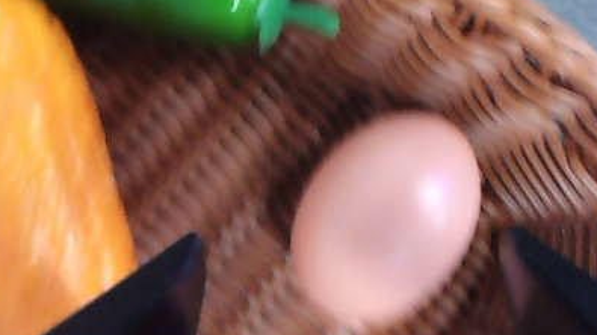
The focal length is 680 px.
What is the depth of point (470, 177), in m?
0.181
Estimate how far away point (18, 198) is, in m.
0.161
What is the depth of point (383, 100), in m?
0.210
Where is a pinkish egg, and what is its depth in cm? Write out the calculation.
Pixel: (387, 212)
Endpoints: (307, 296), (466, 138)
Span in pixels = sqrt((466 - 307)^2 + (296 - 138)^2) = 224 px
Physical span: about 5.8 cm
Depth = focal length * physical span / span in pixels = 680 * 5.8 / 224 = 17.6 cm
